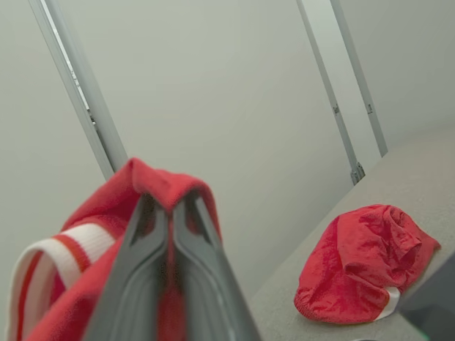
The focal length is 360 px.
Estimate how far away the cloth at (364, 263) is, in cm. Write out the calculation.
Physical span ≈ 19.2 cm
Edges: (321, 321), (403, 211)
Span in the image = √((403 - 321)² + (321 - 211)²) = 137 px
Distance = focal length × physical span / span in the image = 360 × 19.2 / 137 = 50.5 cm
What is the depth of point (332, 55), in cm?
138.5
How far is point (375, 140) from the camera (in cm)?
141.5
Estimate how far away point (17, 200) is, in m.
0.655
